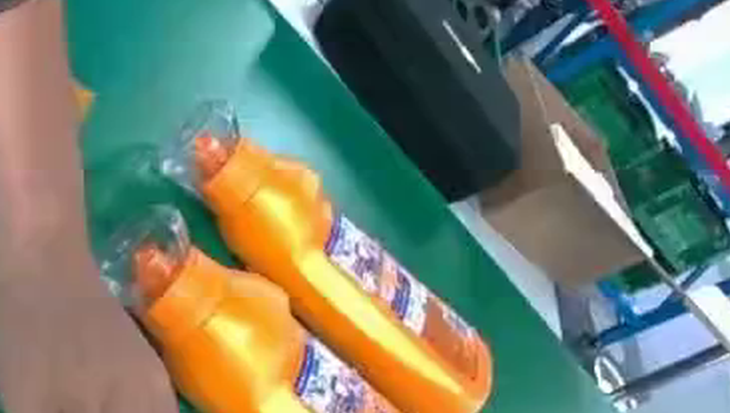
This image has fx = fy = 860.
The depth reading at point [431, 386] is 26 inches.
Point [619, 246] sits 45 inches from the camera.
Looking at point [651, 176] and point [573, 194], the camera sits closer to point [573, 194].
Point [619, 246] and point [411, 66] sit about 16 inches from each other.
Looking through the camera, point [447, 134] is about 38 inches away.
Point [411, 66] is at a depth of 37 inches.
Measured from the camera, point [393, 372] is 25 inches away.
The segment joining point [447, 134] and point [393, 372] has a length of 15 inches.
